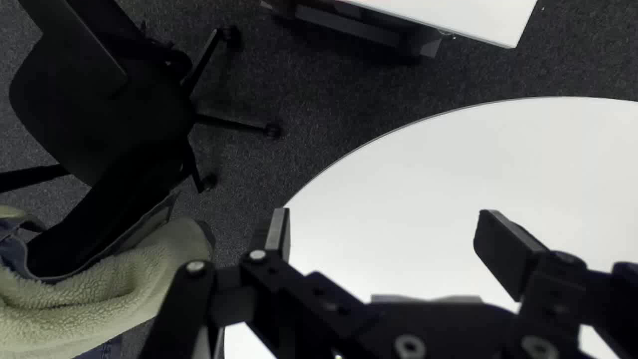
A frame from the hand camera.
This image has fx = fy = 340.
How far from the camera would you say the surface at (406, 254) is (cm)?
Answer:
63.3
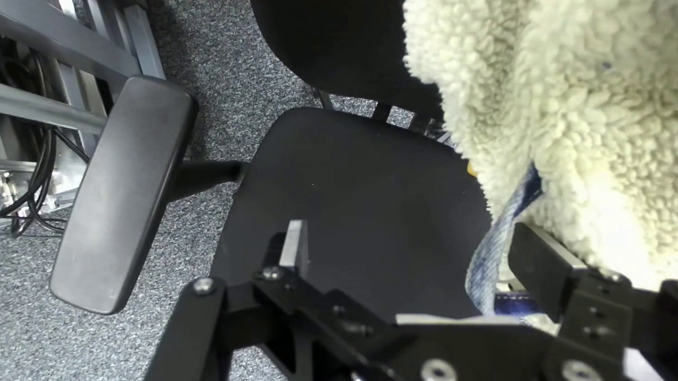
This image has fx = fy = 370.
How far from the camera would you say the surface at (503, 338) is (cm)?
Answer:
8.6
